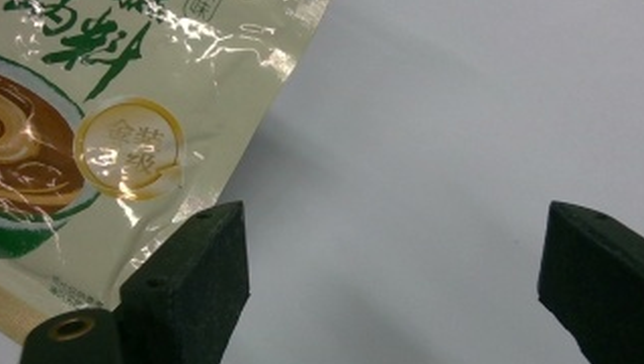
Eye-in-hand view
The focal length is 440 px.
### Order point (586, 25) and point (318, 104) by distance to the camera: which is closest?
point (318, 104)

### Order point (193, 85) and point (310, 108) by distance to the camera: which is closest?
point (193, 85)

### Order point (276, 25) and point (499, 168) by distance to the camera: which is closest?
point (276, 25)

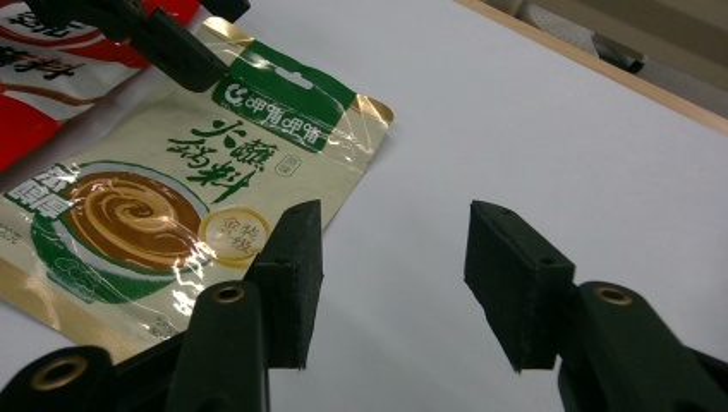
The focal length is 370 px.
### Order point (273, 249) and point (414, 59) by distance to the camera: which is closest?
point (273, 249)

### Order point (517, 95) and point (340, 309) by distance to the camera: which is closest?
point (340, 309)

### Order point (155, 234) and point (622, 24) by distance to the camera: which is closest?
point (155, 234)

